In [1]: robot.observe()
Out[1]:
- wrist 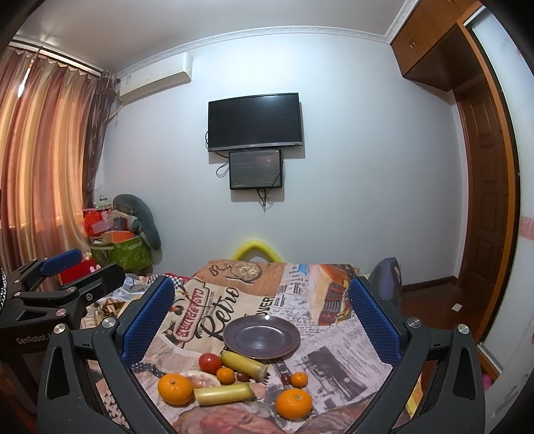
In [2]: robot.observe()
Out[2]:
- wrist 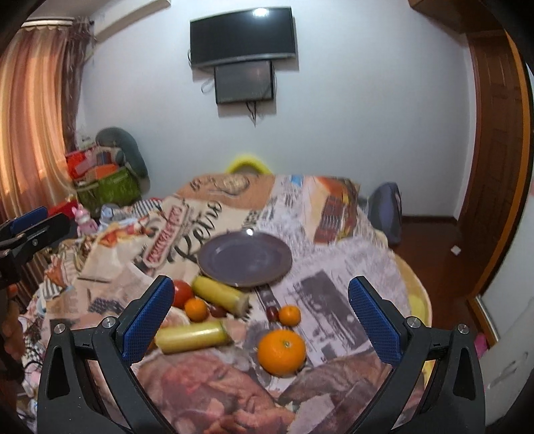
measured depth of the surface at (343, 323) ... 0.9 feet
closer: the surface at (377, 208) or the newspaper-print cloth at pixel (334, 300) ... the newspaper-print cloth at pixel (334, 300)
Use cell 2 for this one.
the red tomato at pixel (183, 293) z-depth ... 1.0 feet
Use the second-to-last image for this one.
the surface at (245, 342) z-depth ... 1.5 feet
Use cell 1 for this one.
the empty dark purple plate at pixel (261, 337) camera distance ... 1.6 feet
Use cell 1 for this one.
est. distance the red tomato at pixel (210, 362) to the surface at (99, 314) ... 1.8 feet
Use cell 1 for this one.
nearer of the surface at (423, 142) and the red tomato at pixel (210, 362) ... the red tomato at pixel (210, 362)
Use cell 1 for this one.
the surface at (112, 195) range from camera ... 5.8 feet
